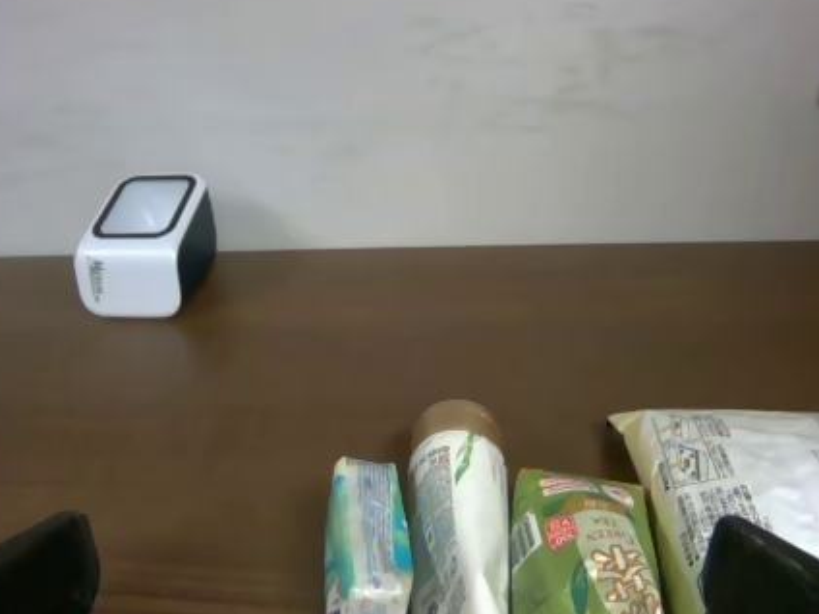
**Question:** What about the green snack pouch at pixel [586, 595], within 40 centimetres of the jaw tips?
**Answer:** Yes.

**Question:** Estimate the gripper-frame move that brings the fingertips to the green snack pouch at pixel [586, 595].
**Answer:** Right: 6.9 centimetres, down: 12.0 centimetres, forward: 9.7 centimetres.

